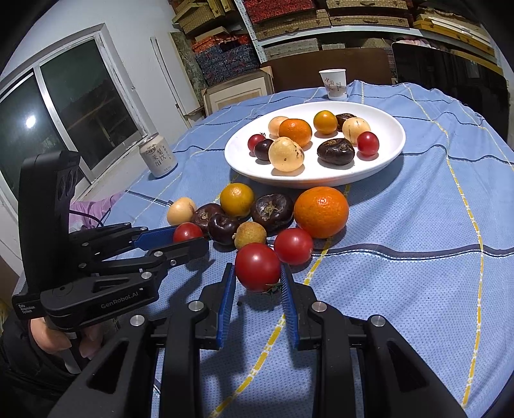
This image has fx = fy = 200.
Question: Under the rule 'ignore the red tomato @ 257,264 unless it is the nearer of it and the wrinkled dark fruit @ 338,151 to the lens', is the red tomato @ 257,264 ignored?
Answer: No.

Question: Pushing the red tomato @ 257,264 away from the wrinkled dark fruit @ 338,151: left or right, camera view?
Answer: Left.

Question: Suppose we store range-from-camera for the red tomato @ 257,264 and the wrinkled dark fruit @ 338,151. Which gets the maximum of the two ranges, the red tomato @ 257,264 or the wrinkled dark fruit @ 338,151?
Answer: The wrinkled dark fruit.

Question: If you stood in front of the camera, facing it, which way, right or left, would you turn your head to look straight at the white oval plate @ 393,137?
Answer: Left.

